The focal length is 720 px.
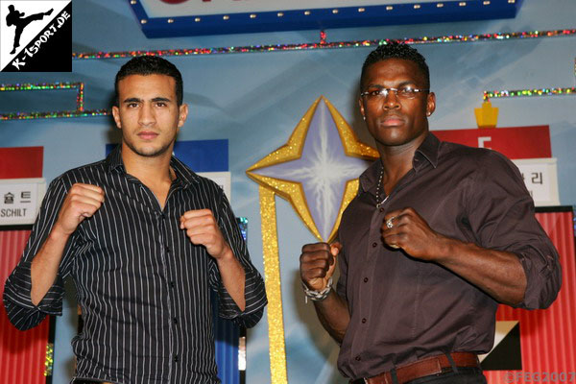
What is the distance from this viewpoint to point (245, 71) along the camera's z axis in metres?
3.52

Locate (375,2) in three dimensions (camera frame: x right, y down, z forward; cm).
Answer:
(41, -89, 338)

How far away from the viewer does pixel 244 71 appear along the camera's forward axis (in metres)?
3.52

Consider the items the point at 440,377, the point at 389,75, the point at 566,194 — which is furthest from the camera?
the point at 566,194

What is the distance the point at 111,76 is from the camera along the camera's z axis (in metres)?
3.57

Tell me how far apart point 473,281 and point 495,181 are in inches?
11.7

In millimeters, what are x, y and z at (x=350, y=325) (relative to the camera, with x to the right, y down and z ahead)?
(172, 367, 1963)

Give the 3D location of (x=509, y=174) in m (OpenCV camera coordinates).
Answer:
(0.58, -0.05, 1.88)

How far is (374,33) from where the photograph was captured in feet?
11.3

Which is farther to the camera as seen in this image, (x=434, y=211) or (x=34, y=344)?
(x=34, y=344)

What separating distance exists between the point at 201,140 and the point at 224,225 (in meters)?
1.20

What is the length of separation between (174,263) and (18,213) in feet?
5.45

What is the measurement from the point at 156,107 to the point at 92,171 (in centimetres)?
28

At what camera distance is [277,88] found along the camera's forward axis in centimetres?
347

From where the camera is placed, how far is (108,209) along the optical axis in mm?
2145

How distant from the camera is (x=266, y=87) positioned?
11.4ft

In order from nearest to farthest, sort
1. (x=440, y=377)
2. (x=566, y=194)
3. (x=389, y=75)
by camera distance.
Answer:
(x=440, y=377) → (x=389, y=75) → (x=566, y=194)

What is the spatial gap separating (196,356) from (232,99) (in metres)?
1.72

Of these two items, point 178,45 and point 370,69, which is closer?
point 370,69

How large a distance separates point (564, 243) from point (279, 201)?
50.7 inches

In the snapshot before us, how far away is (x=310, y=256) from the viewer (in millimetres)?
1958

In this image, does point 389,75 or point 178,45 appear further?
point 178,45

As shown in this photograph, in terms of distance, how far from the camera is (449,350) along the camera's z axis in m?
1.77
